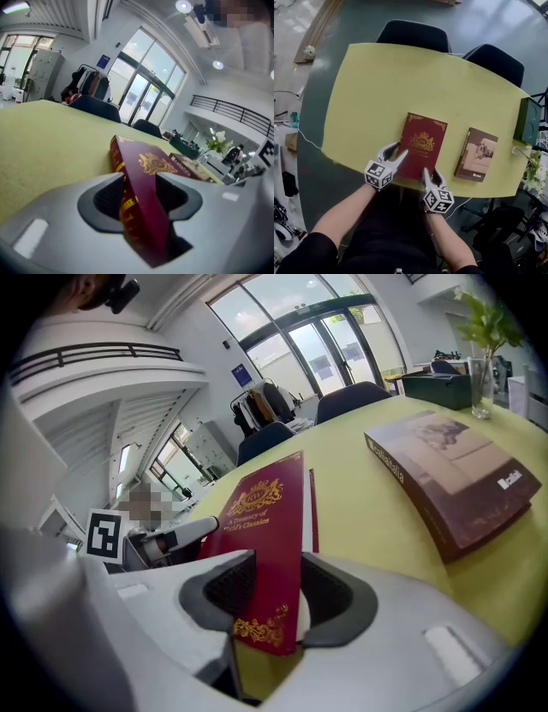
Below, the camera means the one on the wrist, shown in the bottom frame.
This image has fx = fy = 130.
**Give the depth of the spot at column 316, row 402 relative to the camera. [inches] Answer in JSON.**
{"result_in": 89.9}

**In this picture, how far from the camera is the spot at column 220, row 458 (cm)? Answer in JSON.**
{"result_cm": 301.4}

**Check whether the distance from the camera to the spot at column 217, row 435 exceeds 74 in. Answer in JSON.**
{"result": true}

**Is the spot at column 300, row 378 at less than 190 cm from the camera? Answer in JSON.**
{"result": false}

